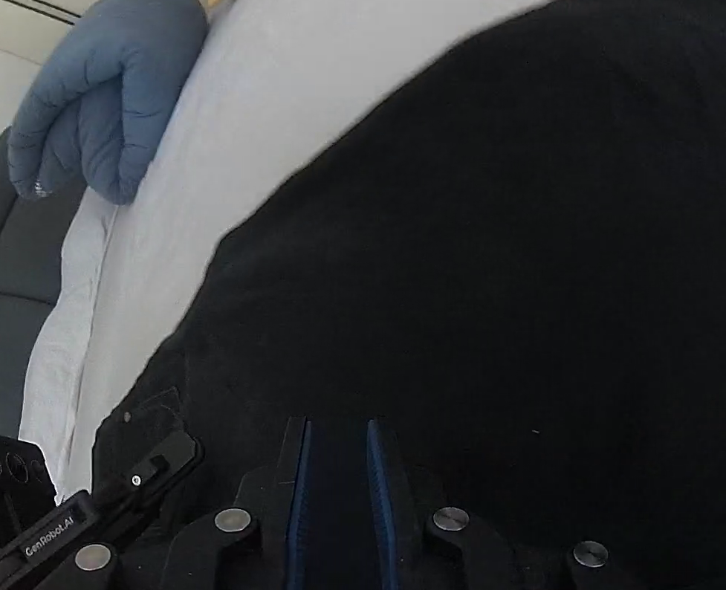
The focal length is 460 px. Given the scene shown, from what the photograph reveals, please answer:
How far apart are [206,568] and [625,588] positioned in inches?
2.63

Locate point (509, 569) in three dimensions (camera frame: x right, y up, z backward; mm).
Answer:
(24, -43, -61)

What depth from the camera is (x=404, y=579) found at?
64 mm

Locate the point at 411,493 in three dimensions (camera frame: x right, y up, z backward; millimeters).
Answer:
(10, -39, -86)

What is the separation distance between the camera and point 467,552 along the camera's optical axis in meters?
0.066

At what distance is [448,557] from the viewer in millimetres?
69

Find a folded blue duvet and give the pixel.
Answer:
(105, 87)

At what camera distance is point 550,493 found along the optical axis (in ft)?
0.362

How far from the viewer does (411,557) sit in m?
0.069

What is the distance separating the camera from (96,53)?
2.469 ft

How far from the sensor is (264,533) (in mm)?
73

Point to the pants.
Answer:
(610, 280)

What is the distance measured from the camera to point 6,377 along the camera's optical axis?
1.338 metres
